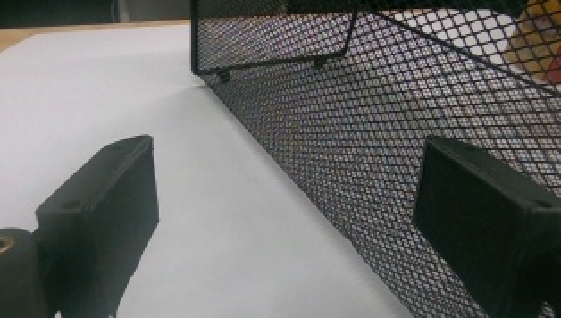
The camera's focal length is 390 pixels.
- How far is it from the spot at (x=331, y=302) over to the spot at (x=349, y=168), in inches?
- Close to 4.3in.
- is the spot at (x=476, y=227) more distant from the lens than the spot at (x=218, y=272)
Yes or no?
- No.
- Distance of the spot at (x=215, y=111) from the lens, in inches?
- 12.4in from the camera.
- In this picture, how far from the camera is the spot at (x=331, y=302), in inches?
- Roughly 7.1in.
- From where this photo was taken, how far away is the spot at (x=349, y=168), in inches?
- About 10.5in from the camera.
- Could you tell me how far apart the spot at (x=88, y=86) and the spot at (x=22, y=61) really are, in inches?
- It comes to 3.4in.
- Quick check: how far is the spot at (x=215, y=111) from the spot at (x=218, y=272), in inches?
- Best guess: 6.3in.
